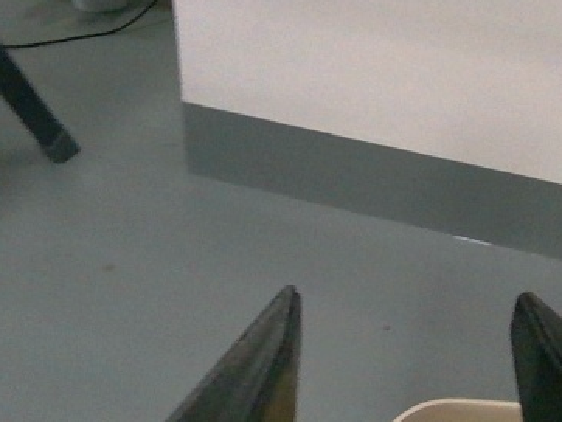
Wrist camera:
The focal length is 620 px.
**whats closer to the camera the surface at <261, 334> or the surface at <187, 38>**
Weighing the surface at <261, 334> against the surface at <187, 38> for camera distance, the nearer is the surface at <261, 334>.

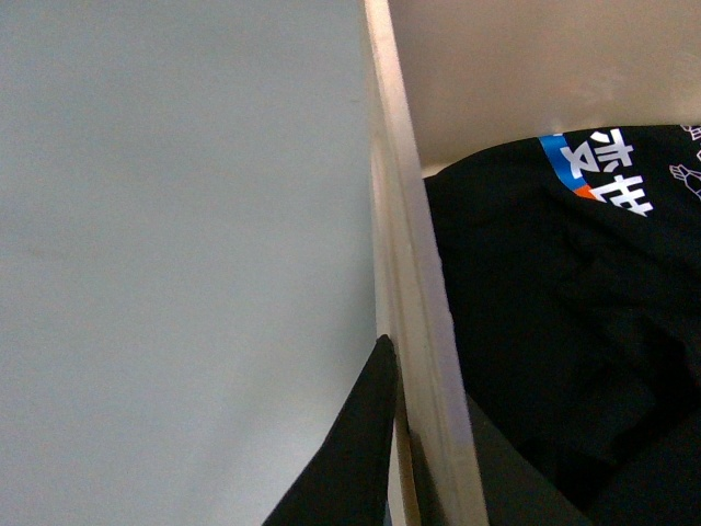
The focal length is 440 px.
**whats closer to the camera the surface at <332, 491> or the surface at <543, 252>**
Weighing the surface at <332, 491> against the surface at <543, 252> for camera distance, the nearer is the surface at <332, 491>.

